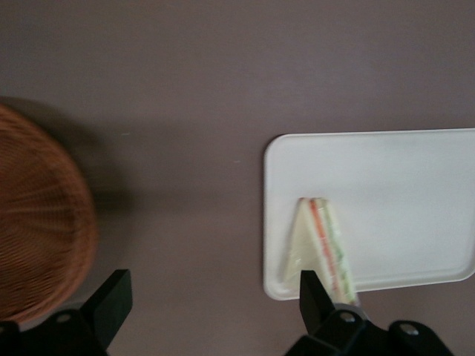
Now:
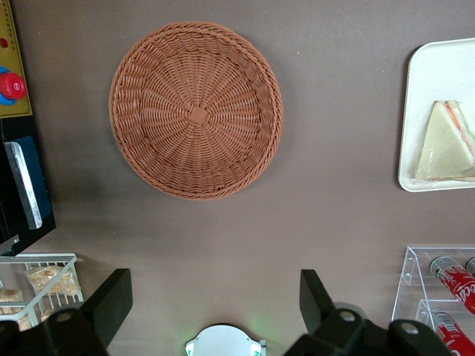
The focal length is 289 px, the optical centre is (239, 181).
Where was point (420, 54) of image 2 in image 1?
[278, 145]
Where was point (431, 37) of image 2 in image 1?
[290, 126]
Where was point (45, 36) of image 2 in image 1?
out of view
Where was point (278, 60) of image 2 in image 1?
[99, 141]
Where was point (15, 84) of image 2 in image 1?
out of view
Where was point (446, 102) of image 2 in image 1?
[312, 201]
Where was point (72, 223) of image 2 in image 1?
out of view
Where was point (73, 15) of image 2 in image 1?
out of view
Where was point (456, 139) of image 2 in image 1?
[317, 253]
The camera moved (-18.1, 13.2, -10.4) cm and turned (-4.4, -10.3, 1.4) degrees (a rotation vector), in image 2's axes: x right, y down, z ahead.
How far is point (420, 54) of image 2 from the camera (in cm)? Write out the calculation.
Same point in image 1: (278, 145)
Lens distortion: small
Corrected for the turn = (278, 145) rotated by (4.4, 10.3, -1.4) degrees = (332, 118)
Parallax in x = 332 - 420 = -88 px
Pixels from centre = 332 - 239 = 93 px
Depth = (focal length · move right - pixels from centre · move ahead) / parallax = (289 · (-18.1) - 93 · (-10.4)) / (-88) = (-5230.9 - (-967.2)) / (-88) = -4263.7 / (-88) = 48.5 cm
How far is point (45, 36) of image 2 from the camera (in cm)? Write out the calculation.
Same point in image 1: out of view, so can't triangulate
Depth by eye ≈ 49.7 cm
